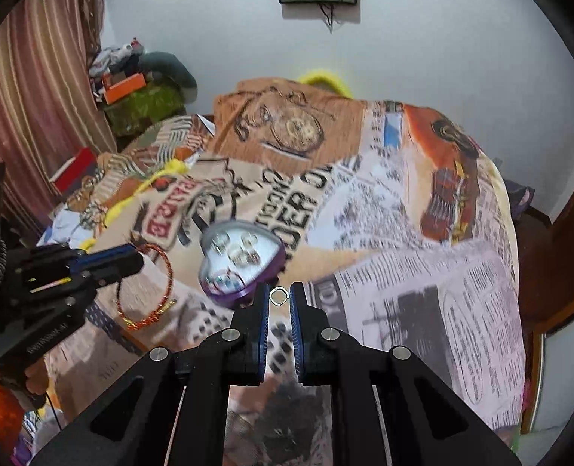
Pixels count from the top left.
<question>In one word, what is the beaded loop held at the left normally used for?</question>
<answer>Adornment</answer>
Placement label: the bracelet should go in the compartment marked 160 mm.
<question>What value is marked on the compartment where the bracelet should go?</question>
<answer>160 mm</answer>
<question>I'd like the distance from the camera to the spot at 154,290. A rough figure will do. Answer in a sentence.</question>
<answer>It's roughly 25 cm from the lens.</answer>
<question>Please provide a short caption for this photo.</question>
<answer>Robot grippers handling jewellery above a patterned bed</answer>
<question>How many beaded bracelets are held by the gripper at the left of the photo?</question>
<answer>One bracelet</answer>
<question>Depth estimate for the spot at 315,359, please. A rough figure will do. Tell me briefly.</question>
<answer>About 7 cm.</answer>
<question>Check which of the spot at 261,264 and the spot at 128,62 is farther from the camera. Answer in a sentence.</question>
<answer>The spot at 128,62 sits farther back.</answer>
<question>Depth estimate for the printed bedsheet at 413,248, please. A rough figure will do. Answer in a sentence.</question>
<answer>The printed bedsheet at 413,248 sits about 25 cm away.</answer>
